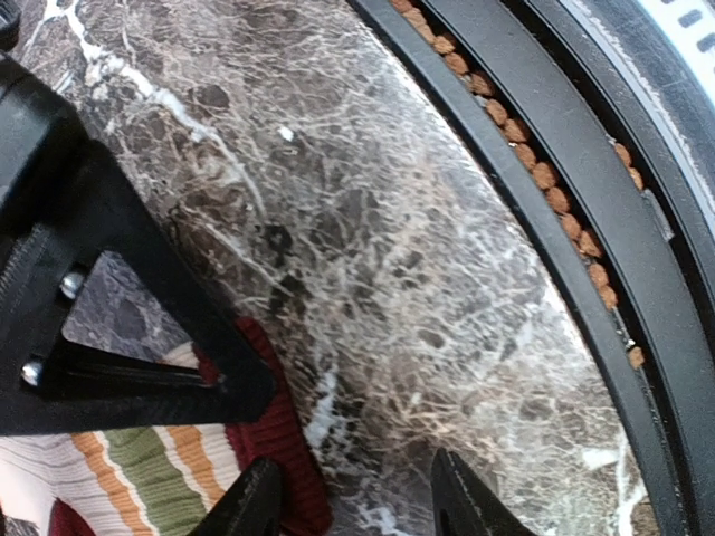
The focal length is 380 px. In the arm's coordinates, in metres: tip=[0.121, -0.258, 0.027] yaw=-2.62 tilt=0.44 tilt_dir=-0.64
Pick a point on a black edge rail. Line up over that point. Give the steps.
Black edge rail: at (627, 385)
Where the gripper would land: (367, 443)
Offset right in the picture ≈ 0.083 m
Offset up in the picture ≈ 0.016 m
Picture right, in the arm's axes = (cos(yaw), sin(yaw)) = (cos(-2.62), sin(-2.62)) = (-0.867, -0.498)
Picture up, in the arm's axes = (-sin(yaw), cos(yaw)) = (0.498, -0.867)
Move = offset right · picture right + offset up · picture up = 0.083 · (-0.867, -0.498) + 0.016 · (0.498, -0.867) = (-0.064, -0.055) m
Goal = tip + move = (0.121, -0.258) + (-0.064, -0.055) = (0.057, -0.313) m
Distance to move = √((-0.064)² + (-0.055)²) = 0.084 m
Lined up before moving (within 0.02 m)? 0.084 ≥ 0.02, so no
